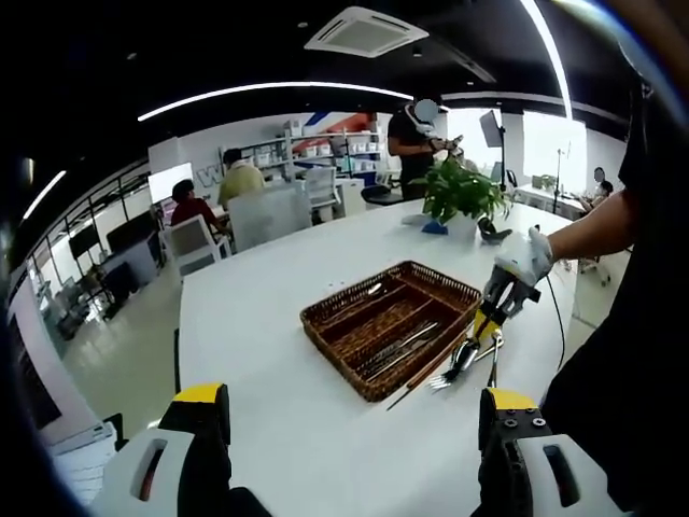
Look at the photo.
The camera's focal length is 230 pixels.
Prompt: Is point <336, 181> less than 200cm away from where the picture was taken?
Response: no

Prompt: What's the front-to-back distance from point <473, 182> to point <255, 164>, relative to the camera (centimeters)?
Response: approx. 356.6cm

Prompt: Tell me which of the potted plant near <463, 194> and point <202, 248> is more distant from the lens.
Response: point <202, 248>

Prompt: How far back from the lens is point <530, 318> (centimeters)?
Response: approx. 43.8cm

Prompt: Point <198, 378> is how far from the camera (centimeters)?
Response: approx. 36.4cm

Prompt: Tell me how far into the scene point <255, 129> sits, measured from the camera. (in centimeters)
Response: approx. 401.7cm

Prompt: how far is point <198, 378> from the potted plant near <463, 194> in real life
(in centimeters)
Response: approx. 97.3cm

